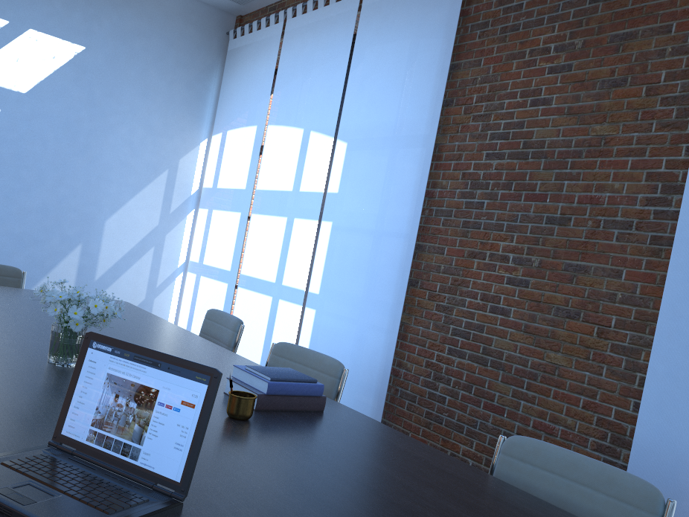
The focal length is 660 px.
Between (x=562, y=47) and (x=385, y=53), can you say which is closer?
(x=562, y=47)

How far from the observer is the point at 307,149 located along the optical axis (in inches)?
238

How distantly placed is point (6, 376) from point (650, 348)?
2.93m

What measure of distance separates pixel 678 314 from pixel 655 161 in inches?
32.8

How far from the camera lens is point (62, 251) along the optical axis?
696 cm

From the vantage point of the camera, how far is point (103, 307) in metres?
2.28

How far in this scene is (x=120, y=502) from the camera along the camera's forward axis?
1.22 metres

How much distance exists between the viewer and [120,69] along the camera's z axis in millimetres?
7136

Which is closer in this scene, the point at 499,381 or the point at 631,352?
the point at 631,352

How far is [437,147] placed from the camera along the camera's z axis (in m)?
4.81

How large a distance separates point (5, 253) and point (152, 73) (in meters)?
2.49

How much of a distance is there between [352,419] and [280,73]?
5007 mm

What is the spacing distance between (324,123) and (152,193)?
259 centimetres

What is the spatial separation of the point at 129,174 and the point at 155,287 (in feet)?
4.33

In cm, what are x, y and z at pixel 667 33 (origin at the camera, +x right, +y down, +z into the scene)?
(171, -119, 358)

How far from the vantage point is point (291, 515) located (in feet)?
4.48

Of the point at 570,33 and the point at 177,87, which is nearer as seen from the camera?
the point at 570,33

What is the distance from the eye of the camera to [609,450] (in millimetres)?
3433

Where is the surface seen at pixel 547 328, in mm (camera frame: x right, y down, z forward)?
(1179, 408, 3850)

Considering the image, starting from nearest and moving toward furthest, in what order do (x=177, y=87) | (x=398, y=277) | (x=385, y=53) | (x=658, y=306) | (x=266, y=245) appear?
(x=658, y=306) → (x=398, y=277) → (x=385, y=53) → (x=266, y=245) → (x=177, y=87)

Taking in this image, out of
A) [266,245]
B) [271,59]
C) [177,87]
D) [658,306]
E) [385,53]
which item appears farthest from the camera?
[177,87]

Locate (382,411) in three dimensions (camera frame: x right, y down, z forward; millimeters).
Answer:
(271, 1105, 4720)

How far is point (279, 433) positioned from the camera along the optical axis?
198cm
